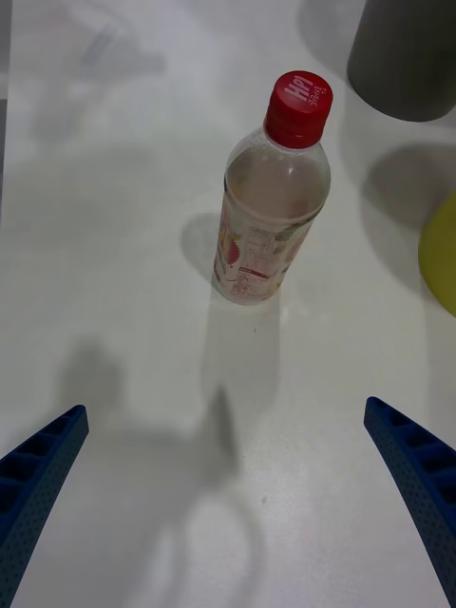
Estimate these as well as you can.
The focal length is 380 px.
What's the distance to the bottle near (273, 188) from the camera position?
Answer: roughly 21.3cm
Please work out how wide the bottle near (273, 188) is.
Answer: roughly 6.4cm
